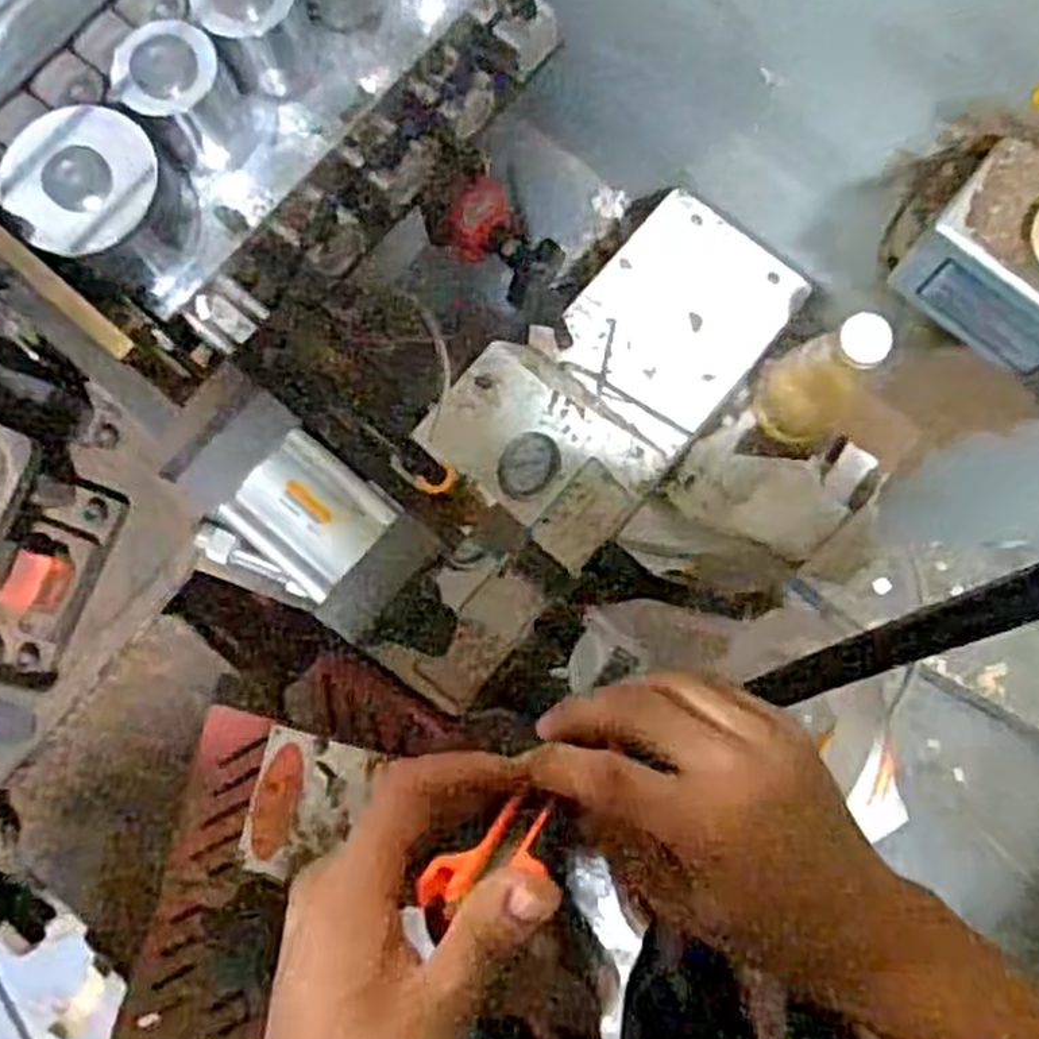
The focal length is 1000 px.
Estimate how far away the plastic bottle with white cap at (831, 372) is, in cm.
85.2
